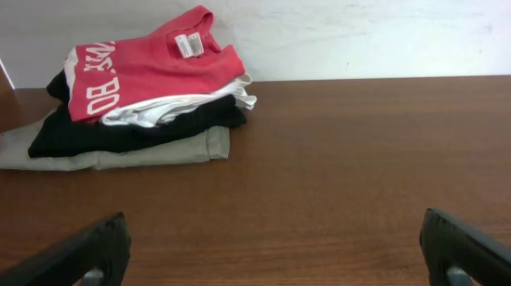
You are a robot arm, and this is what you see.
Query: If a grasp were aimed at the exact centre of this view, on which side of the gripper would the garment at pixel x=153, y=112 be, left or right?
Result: Left.
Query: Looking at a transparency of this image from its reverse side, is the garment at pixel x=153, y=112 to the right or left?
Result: Right.
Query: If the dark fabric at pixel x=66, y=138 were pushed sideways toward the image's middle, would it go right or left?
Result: Right.
